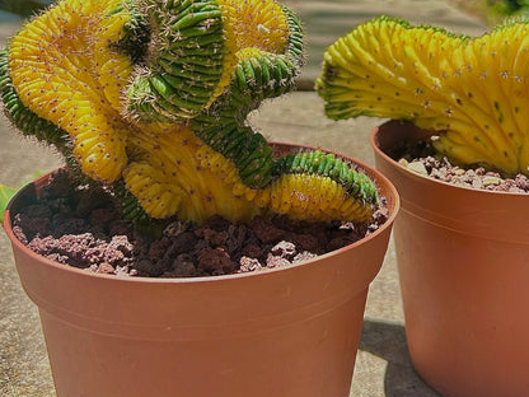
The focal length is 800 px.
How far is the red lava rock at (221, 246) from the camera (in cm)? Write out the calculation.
Endpoints: (15, 208), (361, 239)
Actual span ≈ 11.7 cm
Apparent span = √((361 - 15)² + (239 - 208)²) = 347 px
Depth = focal length × actual span / apparent span = 800 × 11.7 / 347 = 27.0 cm
